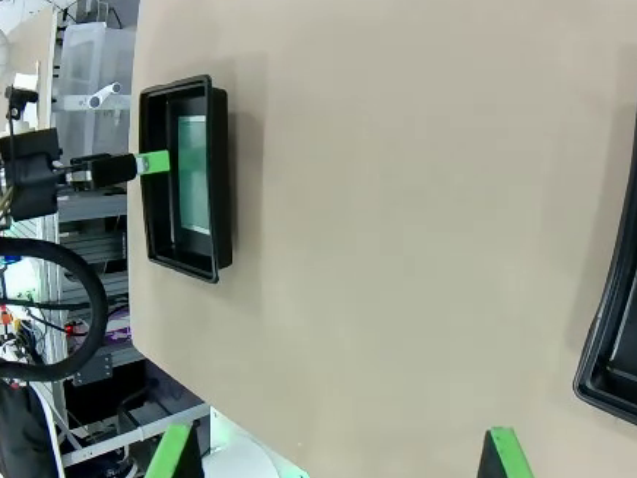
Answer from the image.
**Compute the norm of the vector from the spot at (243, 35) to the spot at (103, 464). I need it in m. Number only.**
2.249

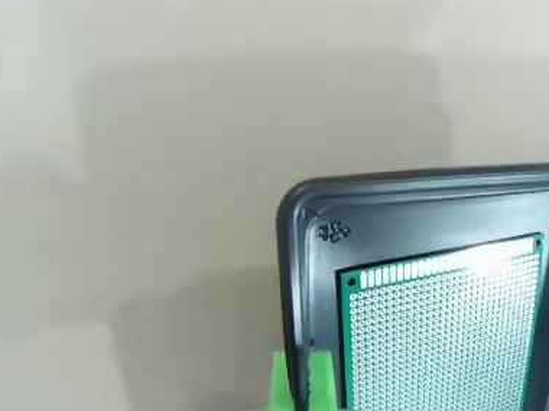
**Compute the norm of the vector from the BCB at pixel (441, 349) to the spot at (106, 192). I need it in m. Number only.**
0.121

